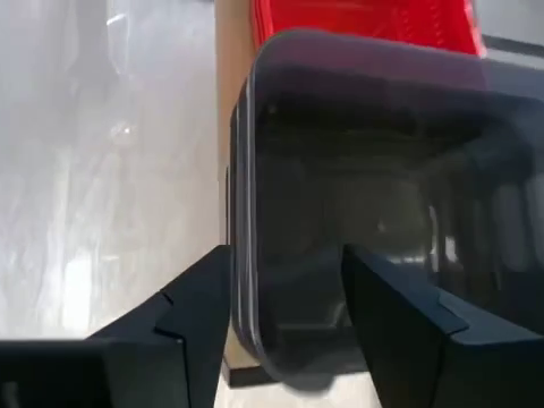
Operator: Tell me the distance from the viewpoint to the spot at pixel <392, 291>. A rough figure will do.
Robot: 3 inches
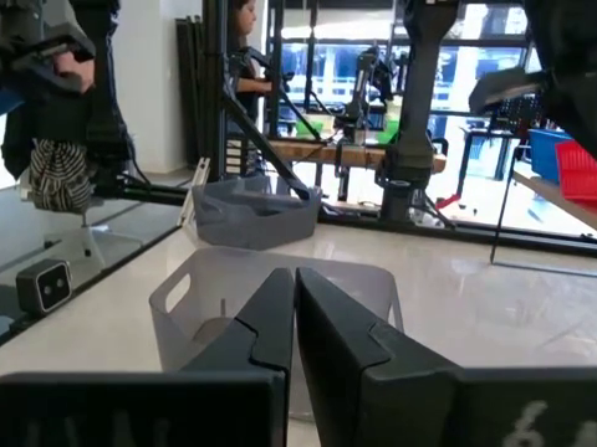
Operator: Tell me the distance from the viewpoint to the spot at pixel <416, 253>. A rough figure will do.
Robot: 26 inches
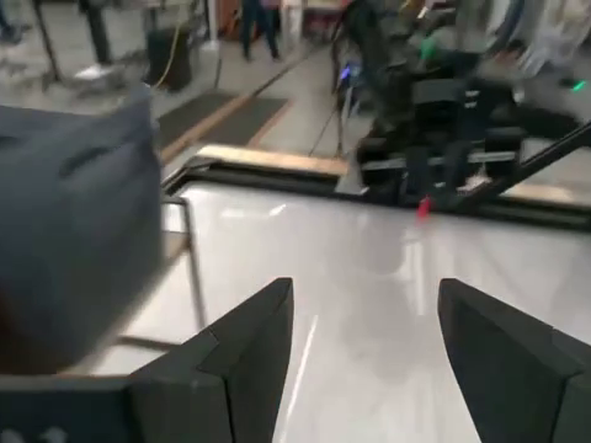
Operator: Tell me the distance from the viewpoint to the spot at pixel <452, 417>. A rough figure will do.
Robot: 14 inches
